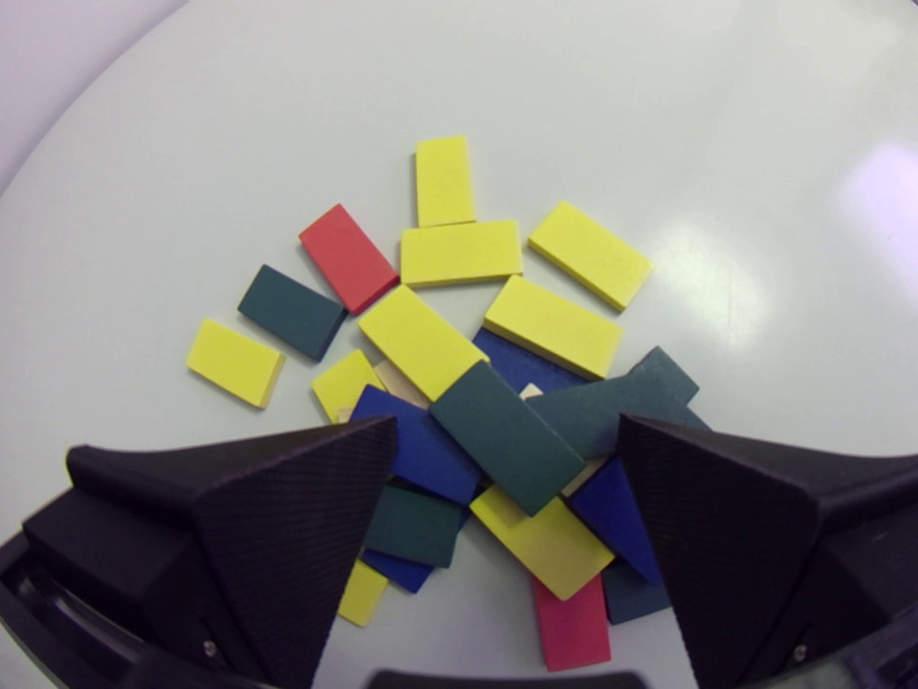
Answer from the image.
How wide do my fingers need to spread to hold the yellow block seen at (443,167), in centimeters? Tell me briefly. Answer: Best guess: 2.0 centimetres.
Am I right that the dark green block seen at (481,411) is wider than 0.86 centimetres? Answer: Yes
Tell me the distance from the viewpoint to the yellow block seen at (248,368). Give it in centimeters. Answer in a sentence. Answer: It's 13.6 centimetres away.
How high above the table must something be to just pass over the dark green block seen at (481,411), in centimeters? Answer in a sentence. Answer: Its top is 2.1 centimetres up.
